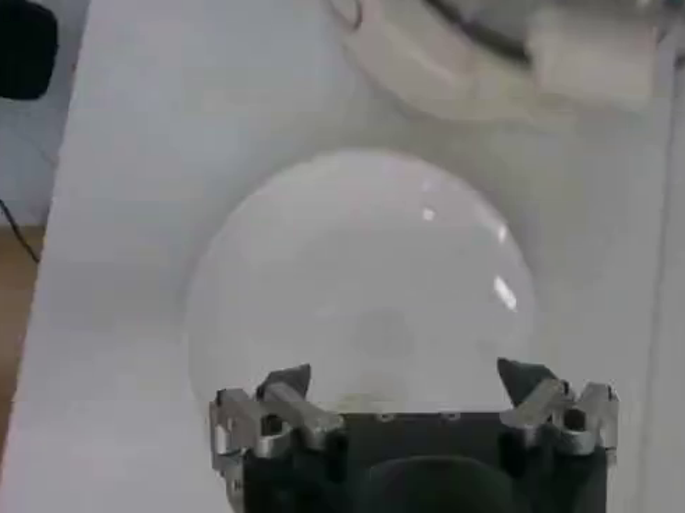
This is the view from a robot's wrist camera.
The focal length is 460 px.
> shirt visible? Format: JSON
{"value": false}
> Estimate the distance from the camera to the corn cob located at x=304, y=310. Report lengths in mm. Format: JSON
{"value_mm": null}
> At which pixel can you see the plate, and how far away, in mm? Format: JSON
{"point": [356, 237], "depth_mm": 407}
